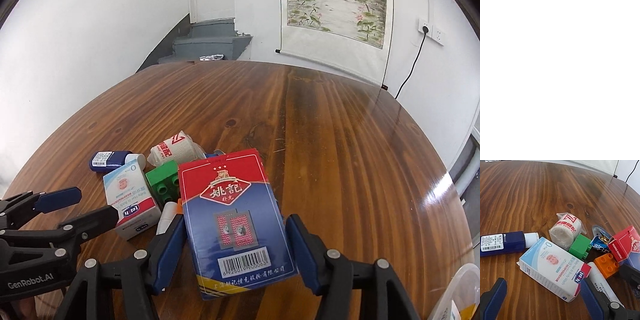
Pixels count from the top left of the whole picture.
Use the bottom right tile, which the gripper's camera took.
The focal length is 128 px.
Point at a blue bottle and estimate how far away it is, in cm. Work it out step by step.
Position in the image: (500, 244)
Opposite edges: (505, 232), (508, 253)
Size in the image = sqrt((508 - 505)**2 + (253 - 232)**2) = 21 px
Physical size ~ 2.7 cm
Depth = focal length * physical size / size in the image = 128 * 2.7 / 21 = 16.5 cm
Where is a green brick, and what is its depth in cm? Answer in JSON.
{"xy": [580, 247], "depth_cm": 15.3}
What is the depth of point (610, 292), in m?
0.127
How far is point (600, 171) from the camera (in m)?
0.926
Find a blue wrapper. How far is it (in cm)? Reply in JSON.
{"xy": [599, 242], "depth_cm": 17.6}
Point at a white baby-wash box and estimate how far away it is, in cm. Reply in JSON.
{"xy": [555, 267], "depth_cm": 13.6}
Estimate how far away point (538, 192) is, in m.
0.297
